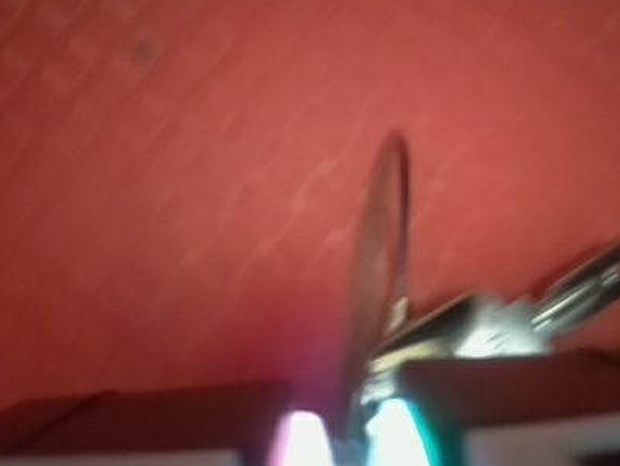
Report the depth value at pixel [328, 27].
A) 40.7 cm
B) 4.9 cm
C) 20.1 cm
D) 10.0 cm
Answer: D) 10.0 cm
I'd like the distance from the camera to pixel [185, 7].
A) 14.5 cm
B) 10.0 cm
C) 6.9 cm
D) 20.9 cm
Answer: B) 10.0 cm
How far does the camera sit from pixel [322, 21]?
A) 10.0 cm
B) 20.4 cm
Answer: A) 10.0 cm
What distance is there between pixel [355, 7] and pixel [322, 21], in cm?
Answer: 0.7 cm
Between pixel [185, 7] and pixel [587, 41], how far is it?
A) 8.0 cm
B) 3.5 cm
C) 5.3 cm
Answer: A) 8.0 cm
